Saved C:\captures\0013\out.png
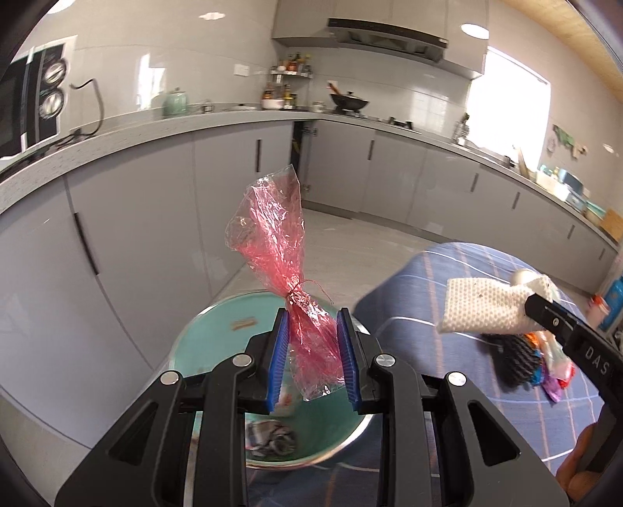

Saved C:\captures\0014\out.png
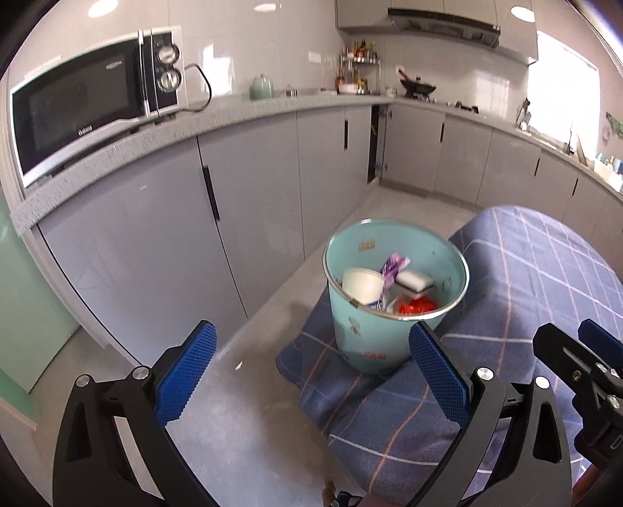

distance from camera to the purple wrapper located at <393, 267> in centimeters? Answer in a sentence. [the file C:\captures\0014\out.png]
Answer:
That's 42.5 cm.
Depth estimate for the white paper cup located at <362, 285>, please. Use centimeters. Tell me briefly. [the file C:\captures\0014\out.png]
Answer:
Roughly 36.8 cm from the viewpoint.
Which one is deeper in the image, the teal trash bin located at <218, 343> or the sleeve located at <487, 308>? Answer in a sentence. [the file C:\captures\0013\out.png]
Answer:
The teal trash bin is the more distant one.
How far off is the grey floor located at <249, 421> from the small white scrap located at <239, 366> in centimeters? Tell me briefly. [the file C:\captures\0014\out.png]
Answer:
approx 21.8 cm
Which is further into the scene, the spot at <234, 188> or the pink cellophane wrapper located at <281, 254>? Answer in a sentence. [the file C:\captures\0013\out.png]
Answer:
The spot at <234, 188> is the farther one.
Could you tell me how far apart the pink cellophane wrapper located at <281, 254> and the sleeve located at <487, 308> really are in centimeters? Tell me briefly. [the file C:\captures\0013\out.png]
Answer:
Roughly 16.0 cm in a straight line.
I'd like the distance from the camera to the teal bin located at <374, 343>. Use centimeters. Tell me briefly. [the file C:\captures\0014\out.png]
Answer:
Around 32.4 cm.
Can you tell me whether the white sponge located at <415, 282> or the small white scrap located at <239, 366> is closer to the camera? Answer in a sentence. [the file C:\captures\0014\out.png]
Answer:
The white sponge is closest.
